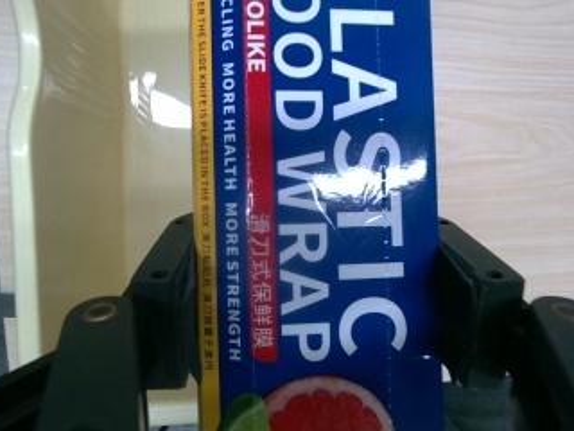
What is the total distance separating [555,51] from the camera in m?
0.39

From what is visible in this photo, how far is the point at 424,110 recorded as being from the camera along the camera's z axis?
8.9 cm

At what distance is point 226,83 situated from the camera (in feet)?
0.28

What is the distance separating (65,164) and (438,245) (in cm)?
19.7

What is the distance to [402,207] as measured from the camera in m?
0.09

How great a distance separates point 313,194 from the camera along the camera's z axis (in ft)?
0.28

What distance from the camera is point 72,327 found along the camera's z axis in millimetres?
61

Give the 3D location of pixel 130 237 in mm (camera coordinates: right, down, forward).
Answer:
(-133, 19, 322)

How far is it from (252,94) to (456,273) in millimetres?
57

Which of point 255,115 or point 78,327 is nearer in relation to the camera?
point 78,327

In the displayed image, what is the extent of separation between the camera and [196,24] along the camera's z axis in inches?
3.27

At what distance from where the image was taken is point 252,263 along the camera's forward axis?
83 millimetres

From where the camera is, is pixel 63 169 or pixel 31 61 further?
pixel 63 169

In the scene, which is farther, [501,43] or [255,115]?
[501,43]

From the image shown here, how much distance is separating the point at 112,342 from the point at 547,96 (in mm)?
456

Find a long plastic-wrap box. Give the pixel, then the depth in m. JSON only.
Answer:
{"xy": [327, 180], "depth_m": 0.085}

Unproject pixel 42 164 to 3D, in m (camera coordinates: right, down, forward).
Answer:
(-0.117, -0.024, 0.180)

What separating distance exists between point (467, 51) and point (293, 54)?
0.35 metres
